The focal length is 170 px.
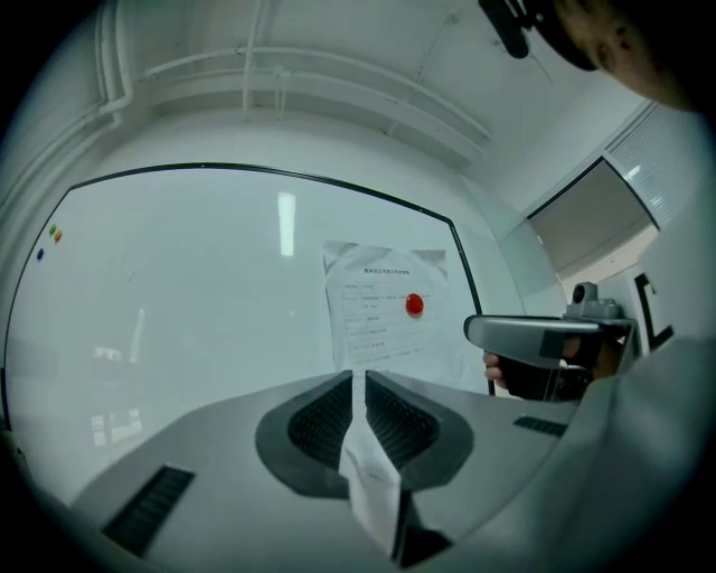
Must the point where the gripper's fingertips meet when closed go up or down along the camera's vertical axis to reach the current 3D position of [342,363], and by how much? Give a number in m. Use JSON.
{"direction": "down", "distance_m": 0.033}

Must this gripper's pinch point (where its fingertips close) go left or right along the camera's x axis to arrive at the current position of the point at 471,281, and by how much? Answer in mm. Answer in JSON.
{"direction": "right", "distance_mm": 230}

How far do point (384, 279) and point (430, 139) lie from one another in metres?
1.749

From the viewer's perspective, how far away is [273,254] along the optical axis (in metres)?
0.196

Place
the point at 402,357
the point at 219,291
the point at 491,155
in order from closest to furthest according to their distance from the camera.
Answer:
the point at 219,291 → the point at 402,357 → the point at 491,155

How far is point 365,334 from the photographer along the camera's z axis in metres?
0.200

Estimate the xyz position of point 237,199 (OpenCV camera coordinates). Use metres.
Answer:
(-0.180, -0.128, 0.203)

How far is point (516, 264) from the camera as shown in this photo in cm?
55.6

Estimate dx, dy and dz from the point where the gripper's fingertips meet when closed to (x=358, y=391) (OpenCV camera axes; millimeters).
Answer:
(-8, 65, 62)

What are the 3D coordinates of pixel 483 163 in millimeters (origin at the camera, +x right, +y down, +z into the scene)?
(1168, -1143, 1157)

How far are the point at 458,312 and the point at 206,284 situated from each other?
1.208 feet

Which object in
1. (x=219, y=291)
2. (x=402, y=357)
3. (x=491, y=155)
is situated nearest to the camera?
(x=219, y=291)

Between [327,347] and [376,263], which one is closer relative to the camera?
[327,347]

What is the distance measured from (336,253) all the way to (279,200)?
124 mm

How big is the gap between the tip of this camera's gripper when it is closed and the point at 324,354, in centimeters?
8.2

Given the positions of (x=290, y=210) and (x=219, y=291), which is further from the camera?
(x=290, y=210)

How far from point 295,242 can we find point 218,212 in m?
0.125

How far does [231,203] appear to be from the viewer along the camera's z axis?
0.646 ft

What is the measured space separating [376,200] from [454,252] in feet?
0.650

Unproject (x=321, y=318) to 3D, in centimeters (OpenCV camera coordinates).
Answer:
(-4.3, 3.7, 18.9)

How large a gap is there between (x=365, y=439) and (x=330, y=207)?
0.324 metres

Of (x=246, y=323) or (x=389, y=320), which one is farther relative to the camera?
(x=389, y=320)

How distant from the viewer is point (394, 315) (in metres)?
0.223

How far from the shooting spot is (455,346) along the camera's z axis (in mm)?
242

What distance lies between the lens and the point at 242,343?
0.149m

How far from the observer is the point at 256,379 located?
14.2cm

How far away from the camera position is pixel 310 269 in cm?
20.6
